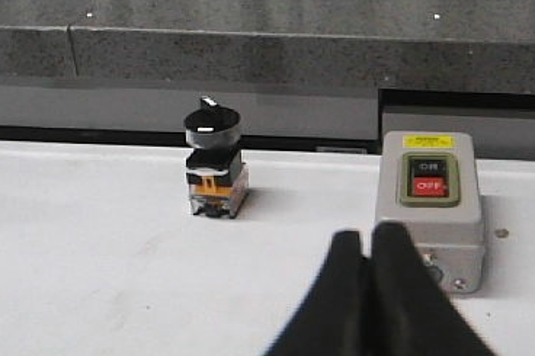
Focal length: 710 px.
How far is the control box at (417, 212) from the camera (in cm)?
37.2
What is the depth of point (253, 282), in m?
0.405
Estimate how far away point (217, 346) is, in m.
0.361
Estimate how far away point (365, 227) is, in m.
0.451
